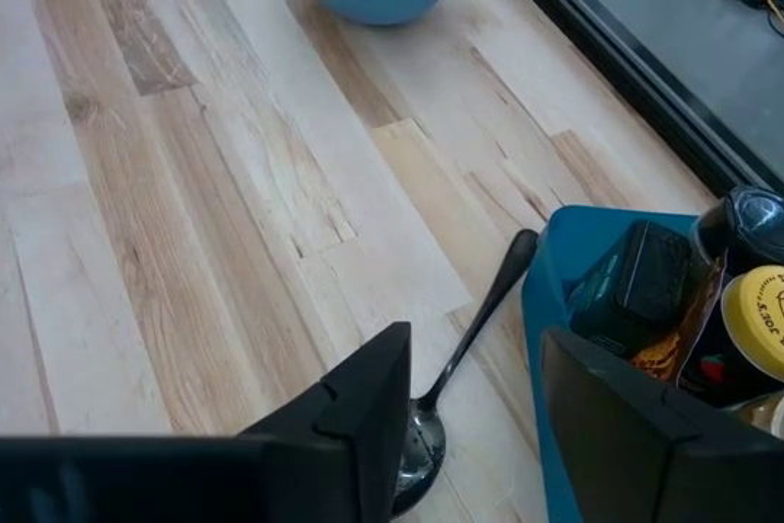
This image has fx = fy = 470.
<question>If this photo were mirrored top-to-bottom, would the yellow-capped jar seen at x=778, y=323 appear on the right or left of the black spoon seen at x=463, y=349?</question>
<answer>right</answer>
<question>After rotating the image 360 degrees, is the black spoon seen at x=463, y=349 on the right or left of the dark bottle seen at x=749, y=225?</question>
<answer>left</answer>
<question>If you stood opposite the camera facing the lens, which side is the dark bottle seen at x=749, y=225 on, left or right?</question>
<answer>left</answer>
